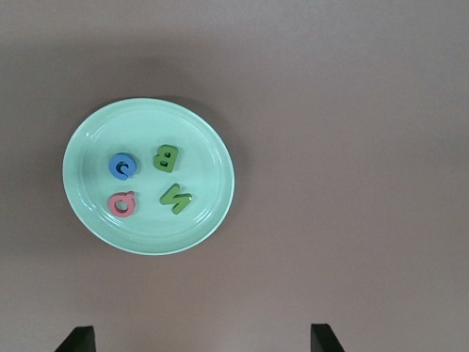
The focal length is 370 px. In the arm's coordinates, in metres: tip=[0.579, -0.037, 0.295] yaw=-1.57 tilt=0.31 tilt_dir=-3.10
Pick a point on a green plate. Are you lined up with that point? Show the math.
Green plate: pixel (136, 126)
Spot straight below the gripper: (211, 147)
Gap right in the picture ~ -0.086 m
Gap up in the picture ~ 0.024 m
Picture right, in the arm's axes = (cos(yaw), sin(yaw)) = (cos(-1.57), sin(-1.57)) = (0.001, -1.000)
Picture up, in the arm's axes = (-sin(yaw), cos(yaw)) = (1.000, 0.001)
Move = gap right * picture right + gap up * picture up = -0.086 * (0.001, -1.000) + 0.024 * (1.000, 0.001) = (0.024, 0.086) m
Target = tip + move = (0.579, -0.037) + (0.024, 0.086) = (0.603, 0.049) m
Distance to move = sqrt(0.024**2 + 0.086**2) = 0.089 m
Lined up (within 0.02 m)? 0.089 >= 0.02, so no
